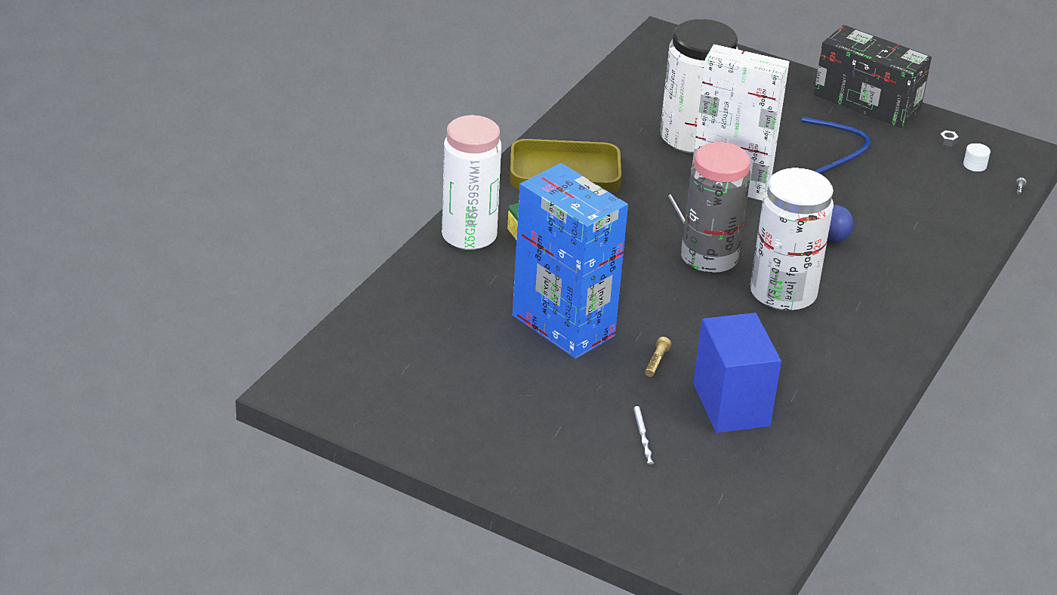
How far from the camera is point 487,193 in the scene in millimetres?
2123

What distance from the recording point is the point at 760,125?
221.7cm

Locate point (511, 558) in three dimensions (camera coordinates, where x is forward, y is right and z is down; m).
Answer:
(3.056, -0.027, 0.412)

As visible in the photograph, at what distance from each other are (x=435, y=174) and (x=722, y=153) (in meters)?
1.840

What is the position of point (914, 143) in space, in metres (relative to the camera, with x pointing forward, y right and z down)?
(2.392, 0.477, -0.191)

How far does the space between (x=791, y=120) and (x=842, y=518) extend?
2.261ft

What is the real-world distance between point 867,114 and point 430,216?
1478mm

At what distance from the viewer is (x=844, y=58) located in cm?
241.5

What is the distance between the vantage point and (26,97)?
13.262ft

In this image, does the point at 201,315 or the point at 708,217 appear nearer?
the point at 708,217

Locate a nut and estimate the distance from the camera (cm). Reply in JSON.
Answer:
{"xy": [948, 138], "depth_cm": 238.5}

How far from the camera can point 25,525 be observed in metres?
3.059

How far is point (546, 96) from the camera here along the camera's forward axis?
4146 mm

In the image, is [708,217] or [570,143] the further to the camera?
[570,143]

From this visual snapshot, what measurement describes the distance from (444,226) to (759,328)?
16.15 inches

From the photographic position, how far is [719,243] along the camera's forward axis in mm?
2126

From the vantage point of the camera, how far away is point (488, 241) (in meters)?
2.166

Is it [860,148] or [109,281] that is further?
[109,281]
